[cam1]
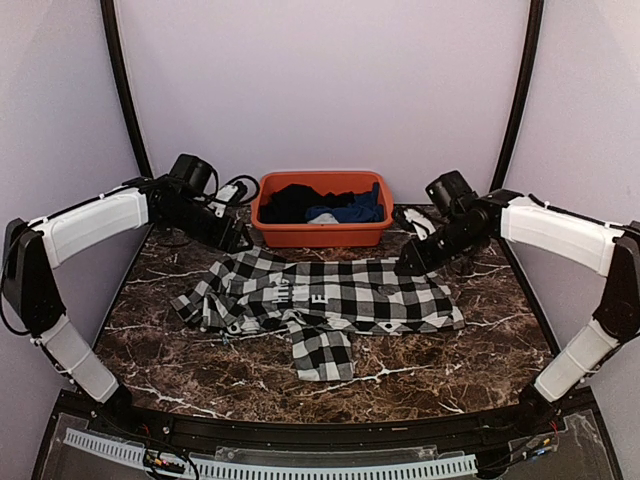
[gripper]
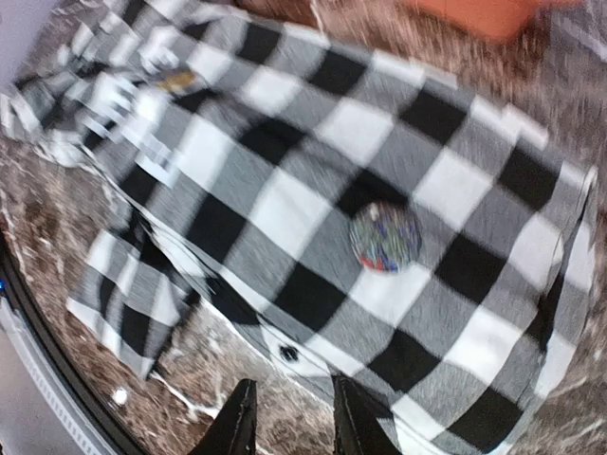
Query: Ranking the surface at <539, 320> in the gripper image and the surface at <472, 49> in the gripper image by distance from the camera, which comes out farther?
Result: The surface at <472, 49> in the gripper image, I'd say.
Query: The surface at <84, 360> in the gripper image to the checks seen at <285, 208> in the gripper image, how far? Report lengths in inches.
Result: I get 12 inches.
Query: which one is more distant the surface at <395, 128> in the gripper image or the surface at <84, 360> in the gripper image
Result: The surface at <84, 360> in the gripper image, it's more distant.
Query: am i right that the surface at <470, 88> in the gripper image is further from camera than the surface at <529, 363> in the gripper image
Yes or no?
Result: Yes.
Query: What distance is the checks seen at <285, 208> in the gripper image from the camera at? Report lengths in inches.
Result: Roughly 8 inches.
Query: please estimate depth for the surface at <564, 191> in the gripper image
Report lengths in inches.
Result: The surface at <564, 191> in the gripper image sits about 7 inches away.
